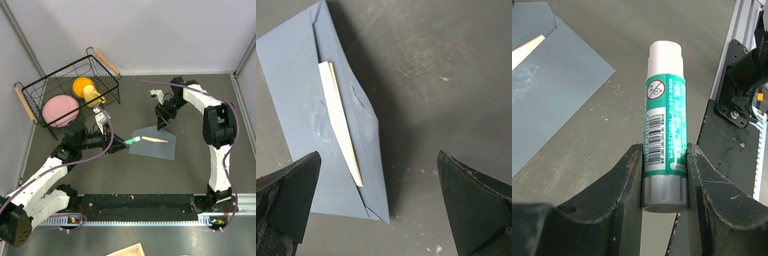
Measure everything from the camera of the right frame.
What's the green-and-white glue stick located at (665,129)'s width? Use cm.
1.8 centimetres.

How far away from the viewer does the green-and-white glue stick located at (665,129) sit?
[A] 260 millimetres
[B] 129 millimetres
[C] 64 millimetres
B

